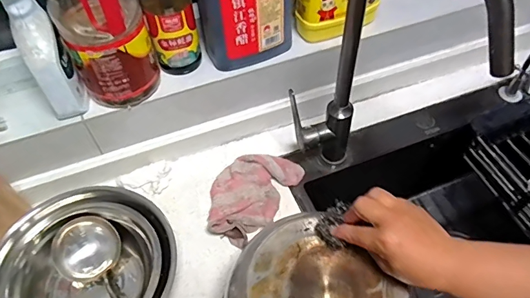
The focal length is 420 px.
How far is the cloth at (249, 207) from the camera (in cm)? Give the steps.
Edge pixels: (275, 156), (218, 236)
Physical size ≈ 16.1 cm
Size in pixels = √((275 - 218)² + (236 - 156)²) = 98 px
Distance = focal length · physical size / size in pixels = 420 · 16.1 / 98 = 69.0 cm
